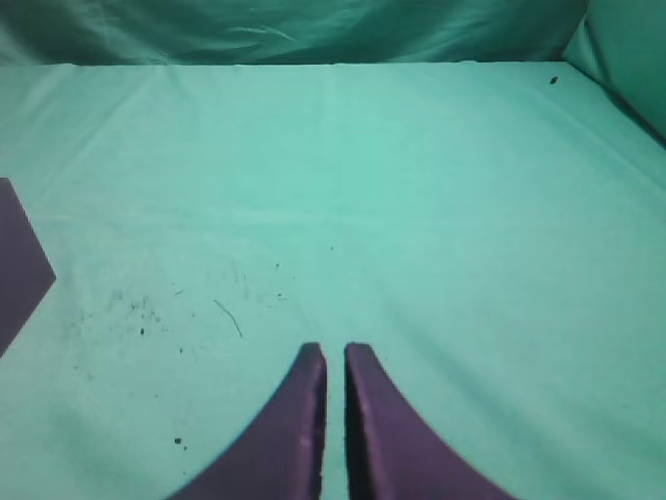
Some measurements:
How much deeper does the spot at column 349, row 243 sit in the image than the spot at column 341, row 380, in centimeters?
Roughly 9.8 cm.

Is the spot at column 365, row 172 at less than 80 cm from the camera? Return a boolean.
True

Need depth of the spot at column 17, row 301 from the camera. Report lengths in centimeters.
I'd say 30.7 cm.

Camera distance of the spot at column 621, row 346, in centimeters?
Approximately 28.7 cm.

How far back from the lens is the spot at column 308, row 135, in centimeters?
Roughly 51.1 cm.

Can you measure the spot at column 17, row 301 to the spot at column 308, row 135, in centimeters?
It's about 29.5 cm.

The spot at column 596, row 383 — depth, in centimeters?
26.9 cm from the camera.

